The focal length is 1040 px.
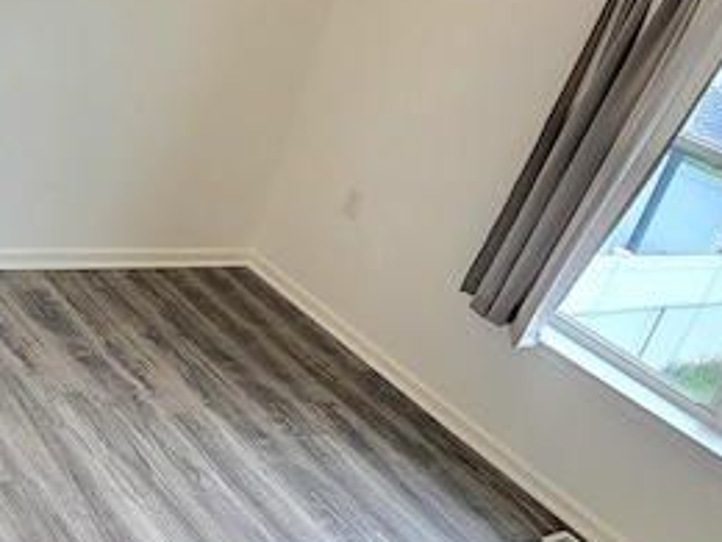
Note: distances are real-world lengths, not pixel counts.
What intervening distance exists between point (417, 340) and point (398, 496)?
0.77 metres

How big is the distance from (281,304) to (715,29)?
1.97 m

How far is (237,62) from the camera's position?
3984 millimetres

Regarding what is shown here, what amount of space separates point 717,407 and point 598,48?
110cm

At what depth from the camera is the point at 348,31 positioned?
406 cm

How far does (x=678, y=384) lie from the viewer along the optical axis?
3.31 metres

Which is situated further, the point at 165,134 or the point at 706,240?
the point at 165,134

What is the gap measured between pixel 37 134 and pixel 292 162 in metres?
1.12

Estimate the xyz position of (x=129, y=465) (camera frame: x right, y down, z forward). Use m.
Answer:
(-0.65, 0.55, 2.85)

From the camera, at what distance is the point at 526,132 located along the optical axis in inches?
137

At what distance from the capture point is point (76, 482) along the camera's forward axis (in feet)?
8.84

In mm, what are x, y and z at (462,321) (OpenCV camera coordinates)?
(335, 172, 3676)

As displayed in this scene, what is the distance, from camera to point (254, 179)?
14.2ft

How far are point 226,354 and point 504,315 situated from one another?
3.22ft

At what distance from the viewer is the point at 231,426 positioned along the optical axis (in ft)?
10.6

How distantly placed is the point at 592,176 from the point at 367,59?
1.15 m

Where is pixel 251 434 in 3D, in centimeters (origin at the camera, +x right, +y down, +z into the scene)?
(-35, 51, 324)

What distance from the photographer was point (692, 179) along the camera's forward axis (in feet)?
10.8

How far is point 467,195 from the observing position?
366 centimetres

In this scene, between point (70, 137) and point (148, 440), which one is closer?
point (148, 440)
